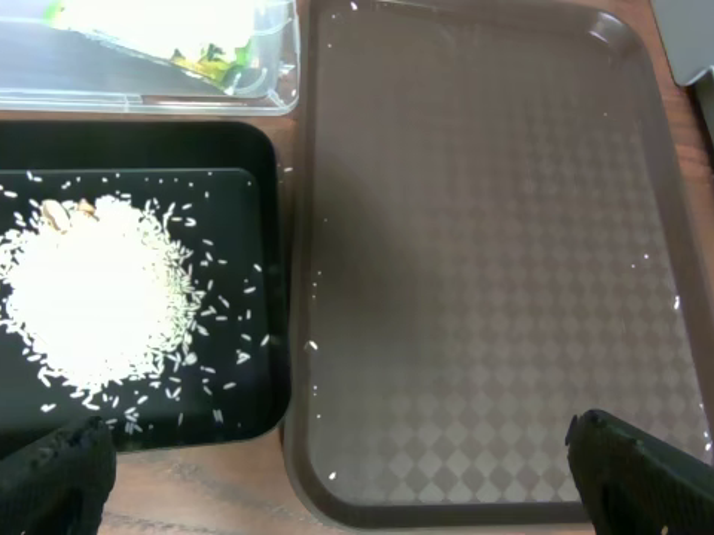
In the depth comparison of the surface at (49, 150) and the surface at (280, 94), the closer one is the surface at (49, 150).
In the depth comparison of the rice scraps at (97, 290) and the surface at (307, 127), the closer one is the rice scraps at (97, 290).
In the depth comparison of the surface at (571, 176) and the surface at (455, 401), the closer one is the surface at (455, 401).
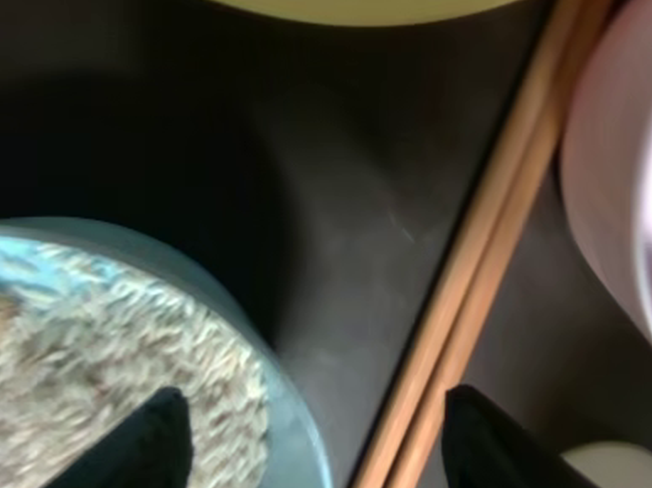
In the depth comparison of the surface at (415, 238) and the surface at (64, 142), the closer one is the surface at (64, 142).
